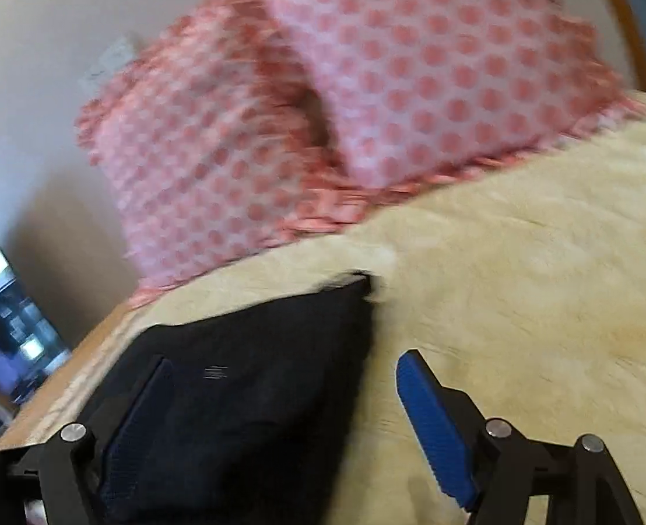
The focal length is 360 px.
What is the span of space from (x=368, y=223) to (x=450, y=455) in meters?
0.37

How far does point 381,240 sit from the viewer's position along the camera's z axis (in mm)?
372

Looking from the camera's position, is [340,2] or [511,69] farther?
[340,2]

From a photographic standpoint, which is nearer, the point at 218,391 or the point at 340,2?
the point at 218,391

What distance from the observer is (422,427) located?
91 millimetres

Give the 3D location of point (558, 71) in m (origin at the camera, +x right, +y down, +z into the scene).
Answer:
(0.288, -0.224, 0.316)

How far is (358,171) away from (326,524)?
0.43 m

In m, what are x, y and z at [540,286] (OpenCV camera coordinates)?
(0.140, 0.015, 0.199)

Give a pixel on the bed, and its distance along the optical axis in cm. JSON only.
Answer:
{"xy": [579, 328], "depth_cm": 15.6}

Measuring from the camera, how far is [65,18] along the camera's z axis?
51.7 centimetres

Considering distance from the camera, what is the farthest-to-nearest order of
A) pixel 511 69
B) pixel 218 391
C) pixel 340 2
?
pixel 340 2 → pixel 511 69 → pixel 218 391

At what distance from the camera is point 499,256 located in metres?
0.25

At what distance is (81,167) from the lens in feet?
2.34

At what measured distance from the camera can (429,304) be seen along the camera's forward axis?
0.25 m

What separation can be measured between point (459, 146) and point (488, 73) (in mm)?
98

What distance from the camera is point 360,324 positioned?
0.787 feet

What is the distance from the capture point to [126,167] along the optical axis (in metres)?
0.59

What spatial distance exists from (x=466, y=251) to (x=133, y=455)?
0.881ft
